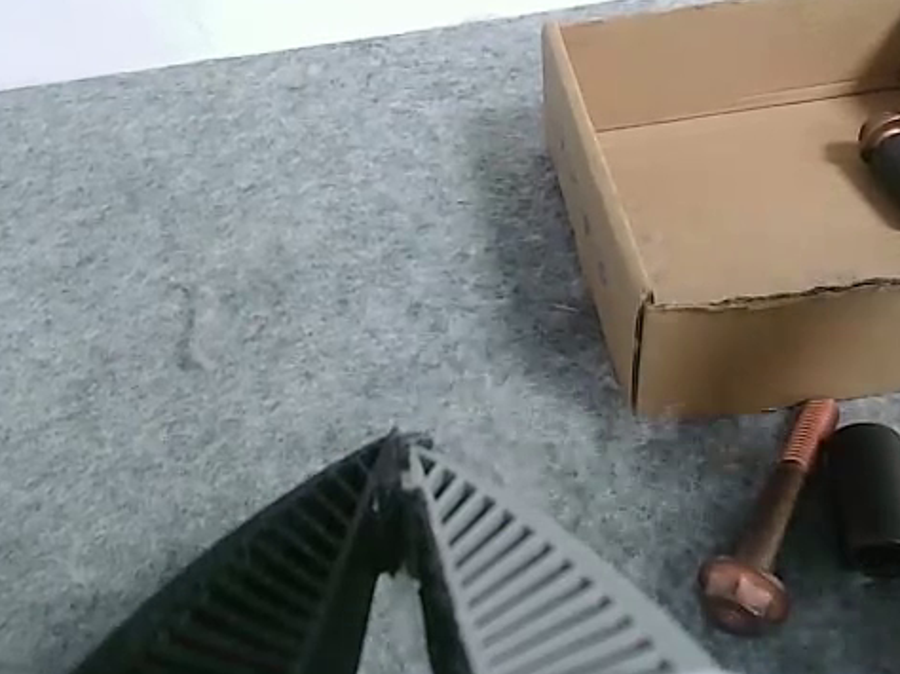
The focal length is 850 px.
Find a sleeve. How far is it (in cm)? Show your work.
Position in the image: (876, 500)
Edges: (857, 424), (885, 577)
Apparent size = √((885 − 857)² + (577 − 424)²) = 156 px
Physical size ≈ 3.8 cm
Distance from the camera = focal length × physical size / apparent size = 850 × 3.8 / 156 = 20.7 cm
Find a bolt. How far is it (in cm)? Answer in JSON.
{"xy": [769, 523], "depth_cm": 20.8}
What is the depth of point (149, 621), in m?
0.090
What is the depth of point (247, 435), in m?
0.260
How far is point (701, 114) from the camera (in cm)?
34.5
